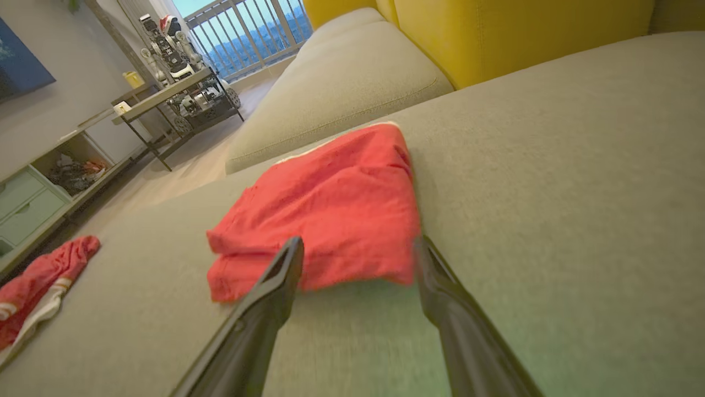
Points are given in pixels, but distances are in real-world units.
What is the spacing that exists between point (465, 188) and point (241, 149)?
0.59m

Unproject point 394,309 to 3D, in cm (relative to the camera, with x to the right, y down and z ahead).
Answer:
(2.5, 6.7, 16.6)

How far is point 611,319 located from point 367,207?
13.9 cm

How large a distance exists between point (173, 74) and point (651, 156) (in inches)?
122.69

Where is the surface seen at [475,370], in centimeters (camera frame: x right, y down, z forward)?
(2.7, 3.8, 6.0)

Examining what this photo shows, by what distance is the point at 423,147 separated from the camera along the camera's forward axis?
28.1cm

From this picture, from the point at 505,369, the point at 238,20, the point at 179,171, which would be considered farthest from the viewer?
the point at 238,20

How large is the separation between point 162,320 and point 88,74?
3.40 meters

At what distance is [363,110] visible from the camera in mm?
589

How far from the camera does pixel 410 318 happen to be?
0.16m

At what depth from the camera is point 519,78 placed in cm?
33.9

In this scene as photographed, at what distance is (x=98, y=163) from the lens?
83.52 inches

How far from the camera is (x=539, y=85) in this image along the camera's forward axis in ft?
1.00

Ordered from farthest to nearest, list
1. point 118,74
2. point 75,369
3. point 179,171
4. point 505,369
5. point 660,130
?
point 118,74, point 179,171, point 75,369, point 660,130, point 505,369

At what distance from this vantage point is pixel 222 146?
1.98m

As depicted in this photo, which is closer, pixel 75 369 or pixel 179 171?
pixel 75 369

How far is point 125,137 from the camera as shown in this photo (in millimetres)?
2270

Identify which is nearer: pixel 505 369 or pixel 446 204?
pixel 505 369

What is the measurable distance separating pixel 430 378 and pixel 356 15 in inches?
87.65

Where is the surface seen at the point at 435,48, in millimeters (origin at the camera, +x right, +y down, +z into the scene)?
(193, -345, 632)

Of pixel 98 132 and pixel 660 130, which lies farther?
pixel 98 132

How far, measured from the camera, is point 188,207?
39.4cm

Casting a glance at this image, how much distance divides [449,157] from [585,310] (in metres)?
0.15
